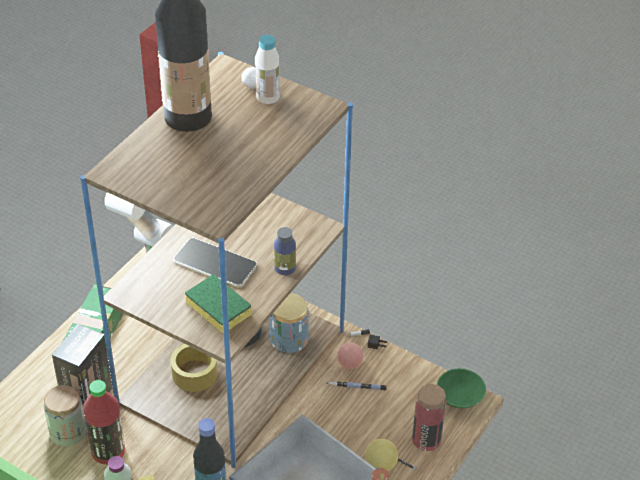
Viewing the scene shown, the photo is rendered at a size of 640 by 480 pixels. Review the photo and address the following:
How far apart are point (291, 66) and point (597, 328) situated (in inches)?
63.75

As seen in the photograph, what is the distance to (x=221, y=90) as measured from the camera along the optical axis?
2.51 metres

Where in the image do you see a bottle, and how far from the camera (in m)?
[285,252], 2.558 m

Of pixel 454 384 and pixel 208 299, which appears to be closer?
pixel 208 299

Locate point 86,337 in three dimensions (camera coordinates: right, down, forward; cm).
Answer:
(-47.2, 19.7, 268.3)

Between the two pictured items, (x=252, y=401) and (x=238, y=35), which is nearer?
(x=252, y=401)

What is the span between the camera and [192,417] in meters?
2.75

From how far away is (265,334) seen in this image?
291.0 cm

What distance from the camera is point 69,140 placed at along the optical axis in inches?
184.21

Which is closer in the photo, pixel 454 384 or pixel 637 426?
pixel 454 384

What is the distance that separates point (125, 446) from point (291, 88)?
2.657ft

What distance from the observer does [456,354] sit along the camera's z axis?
400.0cm

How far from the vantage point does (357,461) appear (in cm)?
261.4

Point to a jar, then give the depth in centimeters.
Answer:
[64,415], 263.3 centimeters

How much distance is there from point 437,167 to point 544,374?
3.146ft

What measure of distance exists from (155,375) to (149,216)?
0.34 m

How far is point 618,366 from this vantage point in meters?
3.98

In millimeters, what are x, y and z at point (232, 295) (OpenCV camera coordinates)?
(-166, 106, 2524)

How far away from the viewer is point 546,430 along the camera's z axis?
380.2cm
